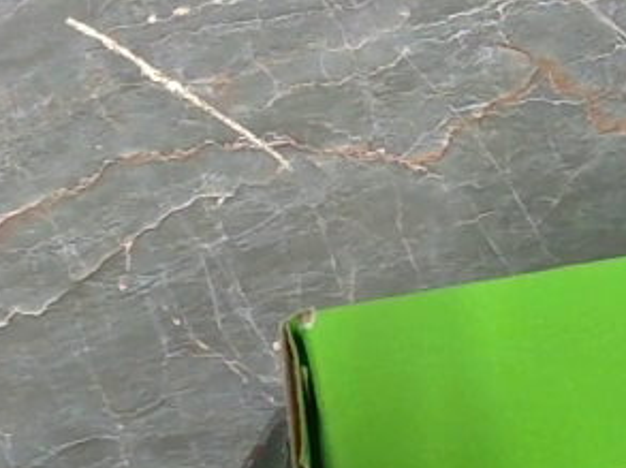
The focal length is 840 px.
From the lens, the surface at (161, 240) is about 186 mm away.
Measured from the camera, the surface at (272, 193) is 188 mm away.
Straight-line distance, the surface at (1, 300) to the surface at (161, 240): 38 mm.
The camera sees the surface at (227, 291) at a depth of 180 mm.
From where the picture was taken, the surface at (135, 293) is about 182 mm away.
The estimated depth of the surface at (127, 263) from the camera is 185 mm.
From the lens, the surface at (1, 300) is about 185 mm away.
